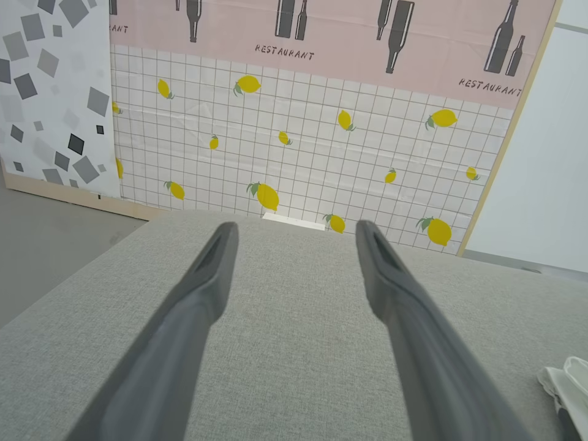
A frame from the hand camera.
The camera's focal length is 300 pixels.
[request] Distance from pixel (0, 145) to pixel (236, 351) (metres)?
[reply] 1.498 m
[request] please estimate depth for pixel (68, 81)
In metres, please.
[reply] 0.984 m
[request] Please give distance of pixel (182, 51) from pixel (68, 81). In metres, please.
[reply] 0.452 m
